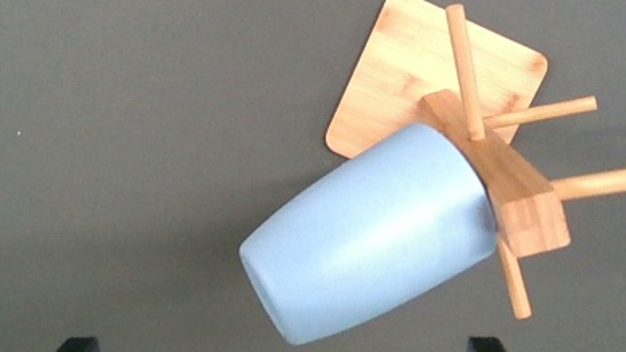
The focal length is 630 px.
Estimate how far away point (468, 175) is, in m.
0.283
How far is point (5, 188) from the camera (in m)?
0.634
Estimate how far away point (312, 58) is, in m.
0.590
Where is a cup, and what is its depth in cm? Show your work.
Location: (399, 218)
Endpoints: (260, 296), (477, 174)
Span in the image = √((477 − 260)² + (296 − 174)²) = 249 px
Physical span ≈ 11.1 cm
Distance from the camera = focal length × physical span / span in the image = 630 × 11.1 / 249 = 28.1 cm
